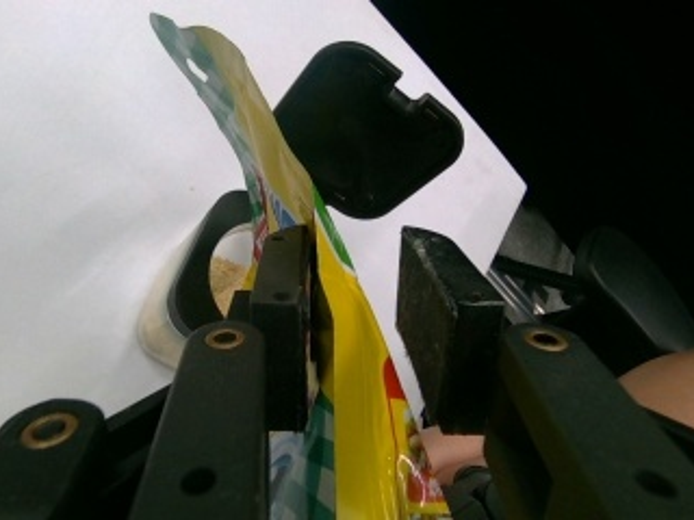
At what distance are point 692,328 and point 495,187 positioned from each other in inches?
8.50

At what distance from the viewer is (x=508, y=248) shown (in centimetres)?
149.7

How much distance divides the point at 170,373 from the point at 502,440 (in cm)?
21.6

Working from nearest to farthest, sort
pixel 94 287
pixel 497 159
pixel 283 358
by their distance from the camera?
pixel 283 358 < pixel 94 287 < pixel 497 159

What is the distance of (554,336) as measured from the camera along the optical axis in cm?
7.9

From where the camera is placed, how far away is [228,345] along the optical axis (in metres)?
0.073

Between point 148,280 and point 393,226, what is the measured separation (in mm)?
197

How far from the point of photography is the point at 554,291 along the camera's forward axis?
5.220 ft

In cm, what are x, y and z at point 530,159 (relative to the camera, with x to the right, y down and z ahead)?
(46.9, -26.0, 125.4)

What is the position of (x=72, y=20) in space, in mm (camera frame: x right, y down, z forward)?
(-171, -150, 279)

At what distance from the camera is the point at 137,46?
0.300 m

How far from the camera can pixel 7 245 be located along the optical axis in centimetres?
22.4

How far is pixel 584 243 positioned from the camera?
1.362 feet

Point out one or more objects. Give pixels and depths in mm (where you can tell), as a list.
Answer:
- lid (369,131): 200 mm
- cup (194,293): 192 mm
- bag (352,358)

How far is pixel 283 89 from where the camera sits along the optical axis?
361 millimetres

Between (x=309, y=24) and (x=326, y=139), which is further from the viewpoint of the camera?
(x=309, y=24)

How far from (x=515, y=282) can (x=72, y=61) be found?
4.612ft

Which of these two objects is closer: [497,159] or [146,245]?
[146,245]
